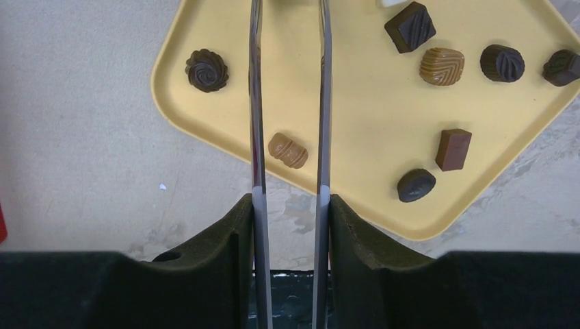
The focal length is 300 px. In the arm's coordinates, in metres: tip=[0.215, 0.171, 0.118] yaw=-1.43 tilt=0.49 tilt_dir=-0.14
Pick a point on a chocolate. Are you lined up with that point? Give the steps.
Chocolate: pixel (442, 66)
Where the gripper would land: (275, 137)
Offset right in the picture ≈ 0.126 m
Offset up in the picture ≈ 0.054 m
Picture right, in the arm's axes = (cos(yaw), sin(yaw)) = (cos(-1.43), sin(-1.43)) = (0.140, -0.990)
Picture up, in the arm's axes = (-sin(yaw), cos(yaw)) = (0.990, 0.140)
Move = offset right * picture right + offset up * picture up = 0.126 * (0.140, -0.990) + 0.054 * (0.990, 0.140) = (0.071, -0.117) m
Goal = tip + move = (0.215, 0.171) + (0.071, -0.117) = (0.286, 0.054) m
Distance to move = sqrt(0.071^2 + (-0.117)^2) = 0.137 m
Lined up (within 0.02 m)? 0.137 >= 0.02, so no
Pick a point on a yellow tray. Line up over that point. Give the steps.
Yellow tray: pixel (356, 116)
Where the gripper would land: (275, 137)
Offset right in the picture ≈ 0.068 m
Offset up in the picture ≈ 0.013 m
Picture right, in the arm's axes = (cos(yaw), sin(yaw)) = (cos(-1.43), sin(-1.43)) = (0.140, -0.990)
Picture up, in the arm's axes = (-sin(yaw), cos(yaw)) = (0.990, 0.140)
Move = offset right * picture right + offset up * picture up = 0.068 * (0.140, -0.990) + 0.013 * (0.990, 0.140) = (0.022, -0.066) m
Goal = tip + move = (0.215, 0.171) + (0.022, -0.066) = (0.237, 0.105) m
Distance to move = sqrt(0.022^2 + (-0.066)^2) = 0.070 m
Lined up already (within 0.02 m)? 0.070 >= 0.02, so no
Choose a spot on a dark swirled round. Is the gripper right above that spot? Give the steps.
Dark swirled round: pixel (206, 70)
Where the gripper would land: (275, 137)
Offset right in the picture ≈ -0.046 m
Offset up in the picture ≈ 0.053 m
Picture right, in the arm's axes = (cos(yaw), sin(yaw)) = (cos(-1.43), sin(-1.43)) = (0.140, -0.990)
Picture up, in the arm's axes = (-sin(yaw), cos(yaw)) = (0.990, 0.140)
Move = offset right * picture right + offset up * picture up = -0.046 * (0.140, -0.990) + 0.053 * (0.990, 0.140) = (0.046, 0.053) m
Goal = tip + move = (0.215, 0.171) + (0.046, 0.053) = (0.261, 0.224) m
Distance to move = sqrt(0.046^2 + 0.053^2) = 0.070 m
Lined up (within 0.02 m)? 0.070 >= 0.02, so no
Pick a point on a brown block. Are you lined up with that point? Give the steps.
Brown block: pixel (453, 148)
Where the gripper would land: (275, 137)
Offset right in the picture ≈ 0.154 m
Offset up in the picture ≈ -0.015 m
Picture right, in the arm's axes = (cos(yaw), sin(yaw)) = (cos(-1.43), sin(-1.43)) = (0.140, -0.990)
Picture up, in the arm's axes = (-sin(yaw), cos(yaw)) = (0.990, 0.140)
Move = offset right * picture right + offset up * picture up = 0.154 * (0.140, -0.990) + (-0.015) * (0.990, 0.140) = (0.007, -0.155) m
Goal = tip + move = (0.215, 0.171) + (0.007, -0.155) = (0.222, 0.016) m
Distance to move = sqrt(0.007^2 + (-0.155)^2) = 0.155 m
Lined up (within 0.02 m)? 0.155 >= 0.02, so no
